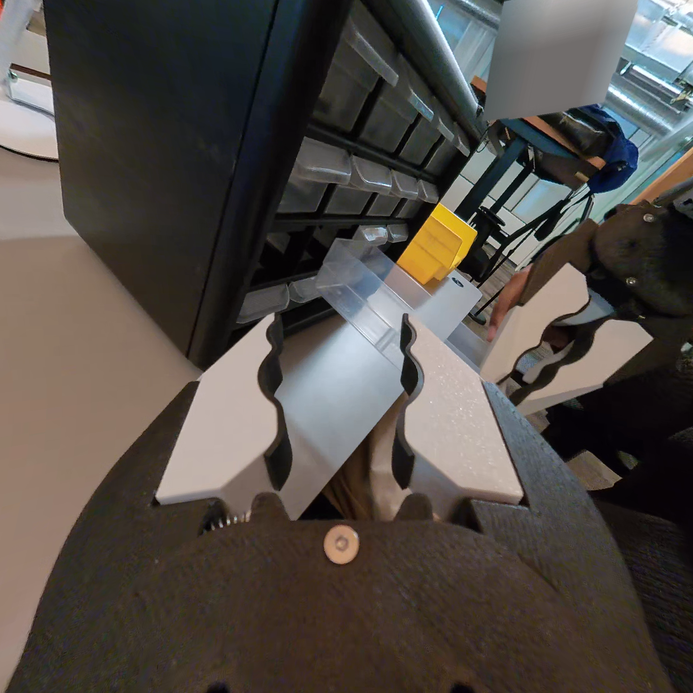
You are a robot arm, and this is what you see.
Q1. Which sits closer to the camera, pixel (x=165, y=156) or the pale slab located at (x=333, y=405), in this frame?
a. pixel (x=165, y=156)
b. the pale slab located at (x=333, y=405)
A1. a. pixel (x=165, y=156)

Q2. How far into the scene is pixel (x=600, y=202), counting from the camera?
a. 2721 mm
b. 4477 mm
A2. b. 4477 mm

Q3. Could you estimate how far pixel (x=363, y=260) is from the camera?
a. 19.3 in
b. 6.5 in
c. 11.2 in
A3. c. 11.2 in

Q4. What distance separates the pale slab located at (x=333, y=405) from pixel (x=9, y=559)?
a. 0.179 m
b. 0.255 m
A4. a. 0.179 m

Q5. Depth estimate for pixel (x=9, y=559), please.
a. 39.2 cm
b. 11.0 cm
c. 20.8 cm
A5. b. 11.0 cm

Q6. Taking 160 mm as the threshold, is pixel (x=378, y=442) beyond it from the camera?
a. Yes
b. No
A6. a. Yes

